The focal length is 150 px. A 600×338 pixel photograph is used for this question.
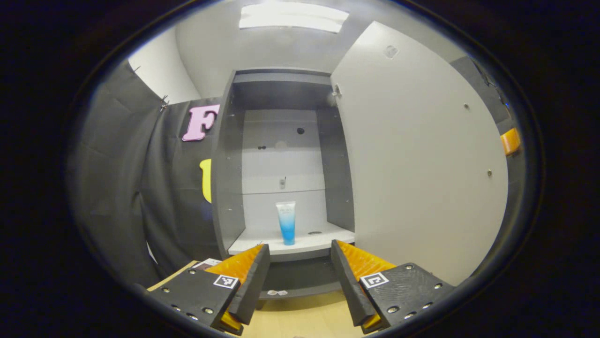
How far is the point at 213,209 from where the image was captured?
302 millimetres

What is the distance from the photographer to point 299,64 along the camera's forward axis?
5.152 ft

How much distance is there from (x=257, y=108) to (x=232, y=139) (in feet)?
0.984

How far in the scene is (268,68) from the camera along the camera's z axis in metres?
0.414

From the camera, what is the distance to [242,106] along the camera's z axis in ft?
1.929

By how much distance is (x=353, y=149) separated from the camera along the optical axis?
39.6 centimetres

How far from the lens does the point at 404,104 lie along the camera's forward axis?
0.642 ft

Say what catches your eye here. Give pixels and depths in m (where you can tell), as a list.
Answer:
- tabletop (300, 314)
- grey cabinet (224, 188): 0.373 m
- white-and-blue tube (286, 222): 0.375 m

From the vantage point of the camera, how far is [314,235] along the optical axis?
1.414ft

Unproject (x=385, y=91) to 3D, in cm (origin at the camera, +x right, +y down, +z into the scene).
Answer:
(18.2, -19.2, 23.3)

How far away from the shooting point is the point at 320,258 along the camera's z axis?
57.7cm

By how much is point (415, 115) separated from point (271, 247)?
1.504 feet

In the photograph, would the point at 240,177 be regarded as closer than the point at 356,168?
No

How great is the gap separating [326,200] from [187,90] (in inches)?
93.72

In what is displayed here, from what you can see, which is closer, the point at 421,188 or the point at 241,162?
the point at 421,188

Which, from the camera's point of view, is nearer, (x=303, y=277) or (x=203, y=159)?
(x=303, y=277)

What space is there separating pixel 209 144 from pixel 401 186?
1013mm

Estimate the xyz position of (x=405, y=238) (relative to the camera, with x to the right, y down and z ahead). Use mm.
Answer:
(200, 142, 199)
